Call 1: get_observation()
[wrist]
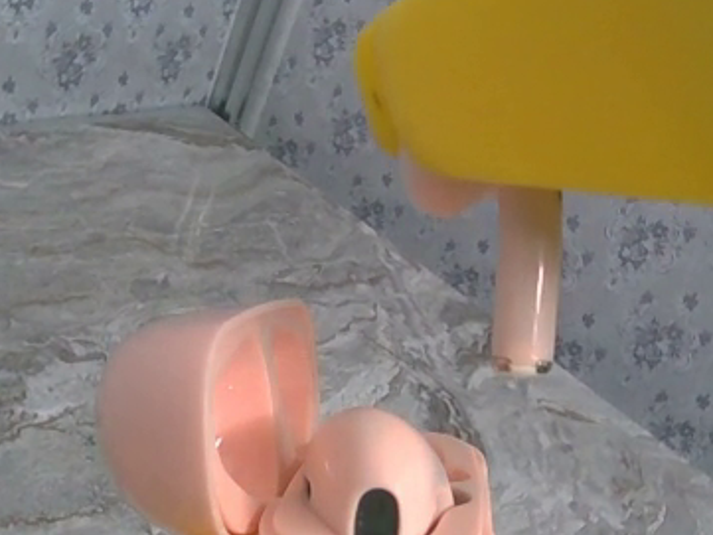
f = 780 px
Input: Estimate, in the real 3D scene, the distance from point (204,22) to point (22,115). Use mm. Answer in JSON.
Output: {"result_mm": 200}
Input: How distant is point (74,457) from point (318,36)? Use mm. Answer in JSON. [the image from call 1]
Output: {"result_mm": 515}
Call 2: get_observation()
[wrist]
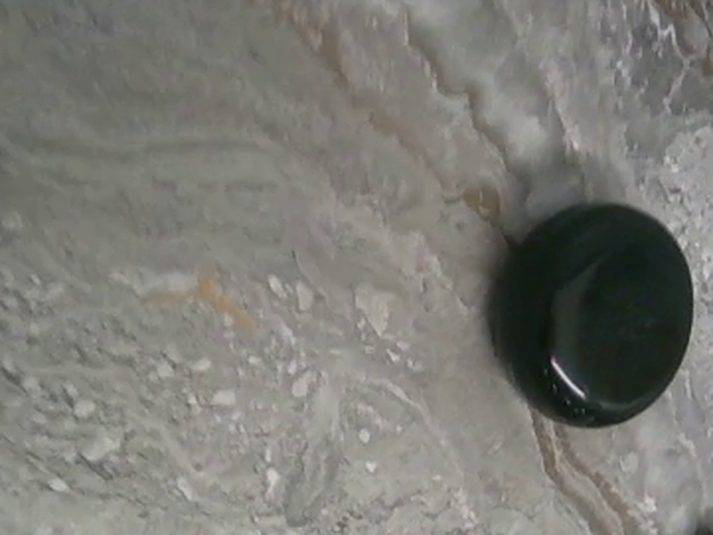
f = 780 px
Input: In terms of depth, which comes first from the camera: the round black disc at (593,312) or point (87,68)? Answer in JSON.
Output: {"result": "point (87,68)"}
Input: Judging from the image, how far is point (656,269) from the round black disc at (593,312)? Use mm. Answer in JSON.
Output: {"result_mm": 20}
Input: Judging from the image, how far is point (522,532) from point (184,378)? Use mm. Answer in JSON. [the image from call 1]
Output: {"result_mm": 426}
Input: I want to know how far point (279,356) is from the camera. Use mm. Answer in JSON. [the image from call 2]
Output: {"result_mm": 146}
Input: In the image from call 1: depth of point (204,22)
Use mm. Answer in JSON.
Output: {"result_mm": 731}
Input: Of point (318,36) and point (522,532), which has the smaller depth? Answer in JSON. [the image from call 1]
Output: {"result": "point (522,532)"}
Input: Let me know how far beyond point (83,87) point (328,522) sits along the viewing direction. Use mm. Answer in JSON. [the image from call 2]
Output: {"result_mm": 29}
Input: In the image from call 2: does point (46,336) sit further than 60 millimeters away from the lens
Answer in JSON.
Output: {"result": true}
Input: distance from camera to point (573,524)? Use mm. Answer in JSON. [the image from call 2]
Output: {"result_mm": 190}
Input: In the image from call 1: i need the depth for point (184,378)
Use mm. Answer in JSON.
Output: {"result_mm": 59}
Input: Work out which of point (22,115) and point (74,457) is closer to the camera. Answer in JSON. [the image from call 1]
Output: {"result": "point (74,457)"}
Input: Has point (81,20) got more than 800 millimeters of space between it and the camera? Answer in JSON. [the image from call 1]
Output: {"result": false}
